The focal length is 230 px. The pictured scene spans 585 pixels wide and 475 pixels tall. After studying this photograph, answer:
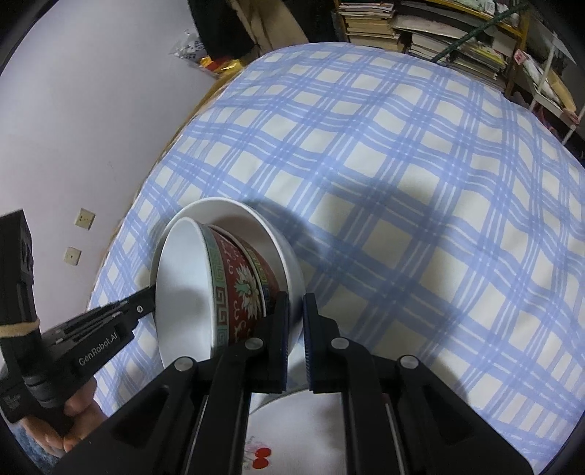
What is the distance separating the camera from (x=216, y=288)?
0.096 m

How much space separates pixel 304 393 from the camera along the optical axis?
0.374ft

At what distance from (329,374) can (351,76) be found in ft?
0.959

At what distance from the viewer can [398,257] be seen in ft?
0.481

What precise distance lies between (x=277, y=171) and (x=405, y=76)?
0.647 ft

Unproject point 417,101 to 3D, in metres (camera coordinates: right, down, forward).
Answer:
(0.132, -0.148, 0.175)

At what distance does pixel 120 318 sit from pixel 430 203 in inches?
8.85

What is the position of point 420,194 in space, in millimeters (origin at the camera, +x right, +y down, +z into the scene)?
(100, -38, 153)

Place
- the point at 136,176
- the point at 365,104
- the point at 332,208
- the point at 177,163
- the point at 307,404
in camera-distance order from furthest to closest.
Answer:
1. the point at 136,176
2. the point at 177,163
3. the point at 365,104
4. the point at 332,208
5. the point at 307,404

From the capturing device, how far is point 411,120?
0.567 feet

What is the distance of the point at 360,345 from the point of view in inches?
2.94

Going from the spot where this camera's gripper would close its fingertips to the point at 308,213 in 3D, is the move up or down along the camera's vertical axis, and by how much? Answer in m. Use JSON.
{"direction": "up", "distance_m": 0.060}

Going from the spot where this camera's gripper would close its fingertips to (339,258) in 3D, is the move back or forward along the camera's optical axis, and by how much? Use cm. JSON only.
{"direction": "forward", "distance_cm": 3.2}

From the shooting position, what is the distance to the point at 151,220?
0.262 m

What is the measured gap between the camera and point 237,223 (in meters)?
0.165

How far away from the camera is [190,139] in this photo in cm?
28.3

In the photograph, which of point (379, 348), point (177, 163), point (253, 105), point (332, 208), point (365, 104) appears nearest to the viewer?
point (379, 348)

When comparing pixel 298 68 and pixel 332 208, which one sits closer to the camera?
pixel 332 208

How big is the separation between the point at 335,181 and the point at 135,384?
0.330m

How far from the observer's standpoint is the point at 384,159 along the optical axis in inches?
6.74

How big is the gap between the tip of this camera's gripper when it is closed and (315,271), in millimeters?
42

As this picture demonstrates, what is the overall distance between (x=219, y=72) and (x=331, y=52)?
2.519ft

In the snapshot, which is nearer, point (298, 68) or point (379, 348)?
point (379, 348)

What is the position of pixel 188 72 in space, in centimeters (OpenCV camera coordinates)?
(-47.7, -78.6, 73.7)

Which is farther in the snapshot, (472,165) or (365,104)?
(365,104)

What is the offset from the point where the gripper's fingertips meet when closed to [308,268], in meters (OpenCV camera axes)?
(0.012, -0.017, 0.037)

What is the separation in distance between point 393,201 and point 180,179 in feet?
0.795
